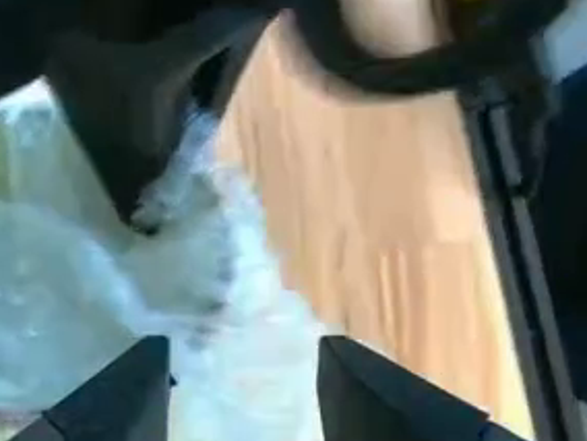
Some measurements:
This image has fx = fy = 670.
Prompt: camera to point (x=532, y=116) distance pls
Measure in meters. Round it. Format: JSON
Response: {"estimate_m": 0.28}

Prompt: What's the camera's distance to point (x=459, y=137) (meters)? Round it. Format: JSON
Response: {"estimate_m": 0.30}

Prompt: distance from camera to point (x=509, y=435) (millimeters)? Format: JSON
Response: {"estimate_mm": 73}

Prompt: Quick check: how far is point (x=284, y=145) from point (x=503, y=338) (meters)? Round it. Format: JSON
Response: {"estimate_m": 0.12}

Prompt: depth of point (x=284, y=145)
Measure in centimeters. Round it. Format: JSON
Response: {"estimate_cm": 28}

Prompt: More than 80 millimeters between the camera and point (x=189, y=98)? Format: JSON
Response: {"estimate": true}

